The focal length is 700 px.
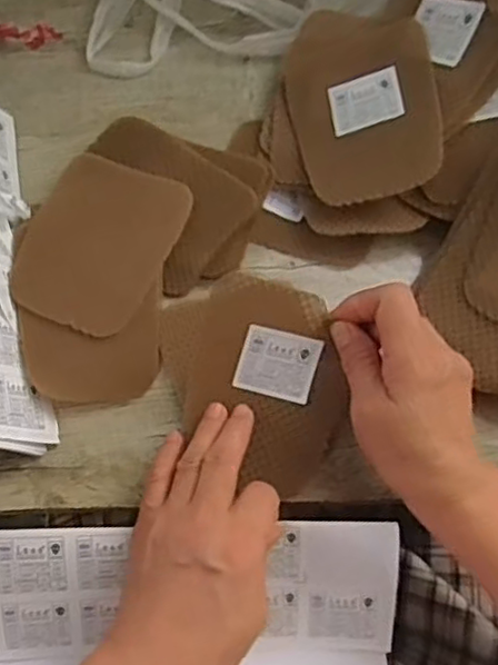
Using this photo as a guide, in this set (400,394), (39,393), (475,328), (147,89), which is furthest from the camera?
(147,89)

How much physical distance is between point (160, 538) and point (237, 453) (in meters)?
0.064

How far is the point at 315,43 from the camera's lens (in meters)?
0.545

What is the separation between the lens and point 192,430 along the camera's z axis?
16.61 inches

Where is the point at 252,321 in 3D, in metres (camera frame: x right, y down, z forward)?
(0.001, -0.006, 0.425)

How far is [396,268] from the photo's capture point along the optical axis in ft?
1.665

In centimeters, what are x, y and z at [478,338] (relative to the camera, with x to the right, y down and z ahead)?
(14.2, 0.5, 46.8)

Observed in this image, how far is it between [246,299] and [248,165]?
134mm

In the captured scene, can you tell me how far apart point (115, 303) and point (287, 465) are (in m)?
0.151

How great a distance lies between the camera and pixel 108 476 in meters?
0.426

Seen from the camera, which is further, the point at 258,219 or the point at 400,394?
the point at 258,219

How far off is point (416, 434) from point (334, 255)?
175mm

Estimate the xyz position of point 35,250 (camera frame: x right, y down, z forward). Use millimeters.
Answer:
(-142, -54, 457)

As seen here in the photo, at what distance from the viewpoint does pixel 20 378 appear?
422mm

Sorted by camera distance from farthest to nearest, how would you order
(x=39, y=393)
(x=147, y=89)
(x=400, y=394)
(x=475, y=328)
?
(x=147, y=89), (x=475, y=328), (x=39, y=393), (x=400, y=394)

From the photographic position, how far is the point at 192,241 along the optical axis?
483mm

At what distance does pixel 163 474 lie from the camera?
0.391 m

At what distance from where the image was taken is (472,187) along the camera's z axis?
0.488 metres

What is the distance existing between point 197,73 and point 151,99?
0.043 meters

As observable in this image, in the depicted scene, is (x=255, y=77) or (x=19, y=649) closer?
(x=19, y=649)

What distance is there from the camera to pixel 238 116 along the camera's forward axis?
0.548m

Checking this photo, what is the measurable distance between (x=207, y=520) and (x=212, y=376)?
0.104m

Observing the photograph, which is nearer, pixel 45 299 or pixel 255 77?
pixel 45 299
